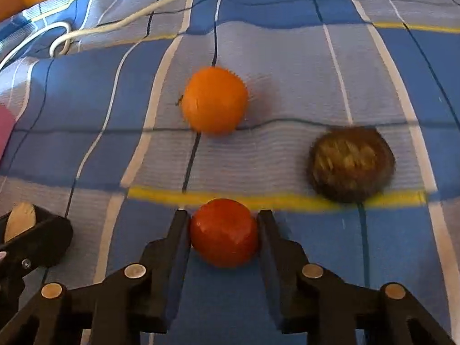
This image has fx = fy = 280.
Q: For this image, determine the depth of the dark brown fruit located at (x=352, y=165). Give it in cm.
A: The depth of the dark brown fruit located at (x=352, y=165) is 11.5 centimetres.
Q: check: width of the red fruit located at (x=224, y=233) < 7 centimetres?
A: yes
